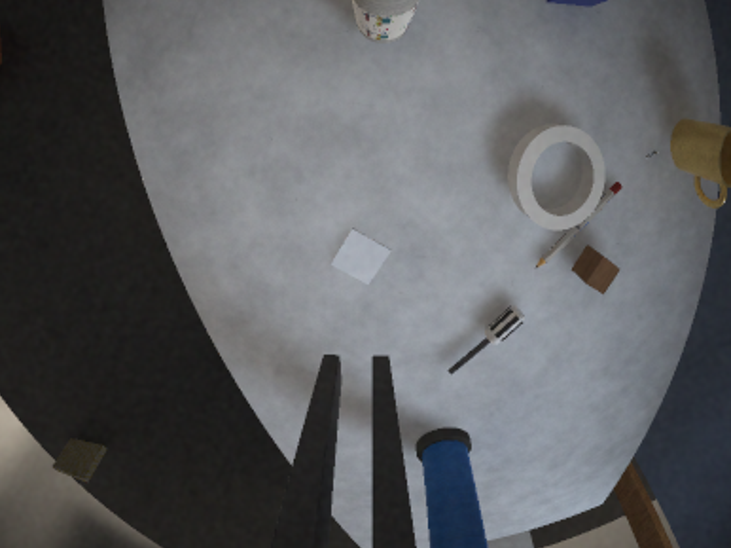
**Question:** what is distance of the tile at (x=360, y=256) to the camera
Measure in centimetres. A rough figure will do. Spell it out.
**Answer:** thirty-five centimetres

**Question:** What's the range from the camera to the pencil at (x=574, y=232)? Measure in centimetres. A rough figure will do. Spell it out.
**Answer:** thirty-two centimetres

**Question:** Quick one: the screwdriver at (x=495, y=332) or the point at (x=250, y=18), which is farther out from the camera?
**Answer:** the screwdriver at (x=495, y=332)

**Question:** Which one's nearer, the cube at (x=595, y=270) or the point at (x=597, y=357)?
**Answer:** the cube at (x=595, y=270)

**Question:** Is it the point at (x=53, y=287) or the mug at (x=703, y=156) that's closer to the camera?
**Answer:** the mug at (x=703, y=156)

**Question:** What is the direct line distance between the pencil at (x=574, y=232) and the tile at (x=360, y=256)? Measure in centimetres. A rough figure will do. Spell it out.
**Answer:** twenty-four centimetres

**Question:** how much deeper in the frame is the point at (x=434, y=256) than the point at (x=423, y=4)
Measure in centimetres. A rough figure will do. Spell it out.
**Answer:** eleven centimetres

